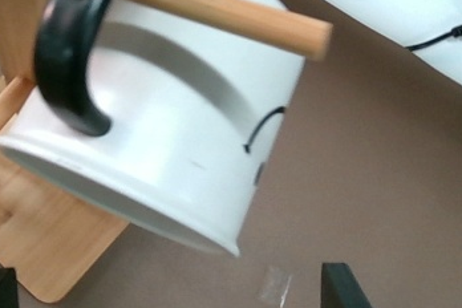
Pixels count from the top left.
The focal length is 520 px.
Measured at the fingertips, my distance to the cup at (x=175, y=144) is 2 inches.
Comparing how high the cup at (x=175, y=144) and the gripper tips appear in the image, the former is higher.
